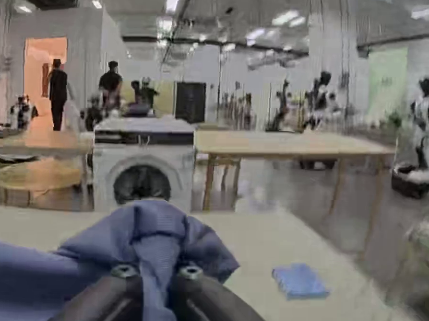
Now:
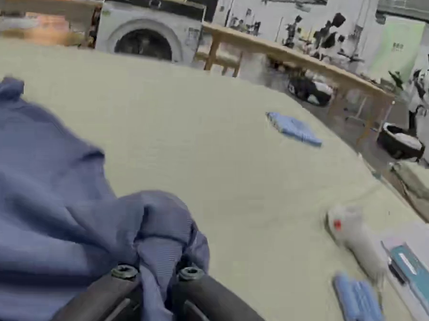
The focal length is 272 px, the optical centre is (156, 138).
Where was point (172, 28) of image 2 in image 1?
[165, 160]
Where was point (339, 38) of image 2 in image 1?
[330, 96]
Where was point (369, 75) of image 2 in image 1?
[366, 121]
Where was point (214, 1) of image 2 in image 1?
[203, 85]
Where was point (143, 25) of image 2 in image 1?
[136, 162]
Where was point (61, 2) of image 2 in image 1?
[54, 149]
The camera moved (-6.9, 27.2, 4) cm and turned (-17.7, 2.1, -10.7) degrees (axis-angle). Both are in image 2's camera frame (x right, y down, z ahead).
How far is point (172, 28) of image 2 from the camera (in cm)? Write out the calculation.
Same point in image 1: (165, 160)
Lens distortion: too large to triangulate
Depth ≈ 147.9 cm
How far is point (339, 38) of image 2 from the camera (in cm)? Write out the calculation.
Same point in image 1: (330, 96)
Lens distortion: too large to triangulate
Depth ≈ 333.1 cm
